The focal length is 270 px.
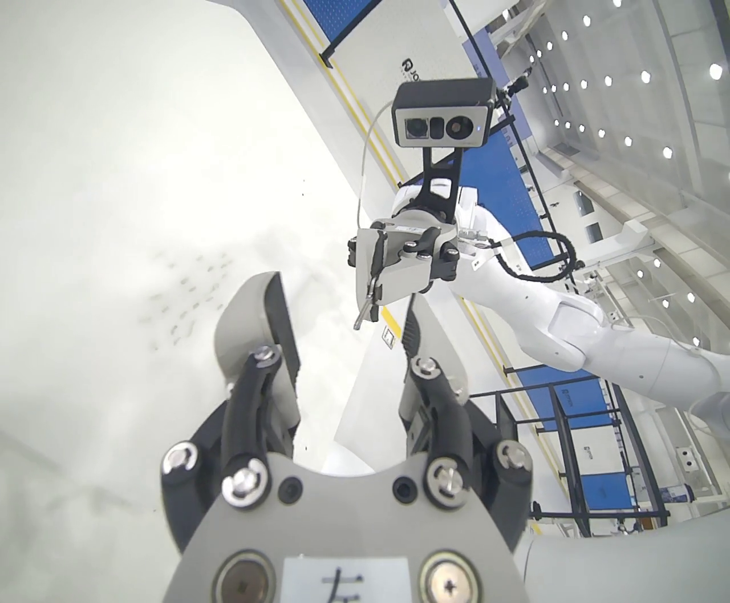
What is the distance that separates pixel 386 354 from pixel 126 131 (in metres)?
1.946

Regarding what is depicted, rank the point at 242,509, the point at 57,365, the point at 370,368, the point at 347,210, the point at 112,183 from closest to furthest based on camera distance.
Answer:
the point at 242,509 → the point at 57,365 → the point at 112,183 → the point at 347,210 → the point at 370,368

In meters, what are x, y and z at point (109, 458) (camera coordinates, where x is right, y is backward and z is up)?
(-0.168, -0.175, -0.107)

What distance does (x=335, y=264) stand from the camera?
45.6cm

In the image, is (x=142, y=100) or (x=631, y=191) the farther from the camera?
(x=631, y=191)

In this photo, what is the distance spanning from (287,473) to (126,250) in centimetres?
24.6

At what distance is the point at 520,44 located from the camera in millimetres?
6204

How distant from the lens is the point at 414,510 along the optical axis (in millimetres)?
56

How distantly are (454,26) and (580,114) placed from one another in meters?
6.395

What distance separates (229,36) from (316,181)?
258 mm

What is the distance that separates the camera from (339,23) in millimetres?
2148

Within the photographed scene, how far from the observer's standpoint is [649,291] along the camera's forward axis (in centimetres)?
480.9

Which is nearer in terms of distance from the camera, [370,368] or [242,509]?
[242,509]

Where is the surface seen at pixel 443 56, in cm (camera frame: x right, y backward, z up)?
(71.4, -206.7, 195.6)

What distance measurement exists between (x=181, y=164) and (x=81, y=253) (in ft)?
0.464

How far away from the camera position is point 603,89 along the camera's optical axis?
15.888 ft

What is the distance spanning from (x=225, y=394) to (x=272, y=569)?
0.757 feet

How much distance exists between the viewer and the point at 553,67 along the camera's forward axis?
590.1 centimetres

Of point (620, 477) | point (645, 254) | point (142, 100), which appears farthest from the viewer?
point (645, 254)

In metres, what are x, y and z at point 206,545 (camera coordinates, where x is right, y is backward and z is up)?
(-0.029, -0.050, -0.048)

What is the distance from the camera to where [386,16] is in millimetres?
2020

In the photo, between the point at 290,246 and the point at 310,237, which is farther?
the point at 310,237

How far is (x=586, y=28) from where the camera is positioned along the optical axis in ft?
14.650
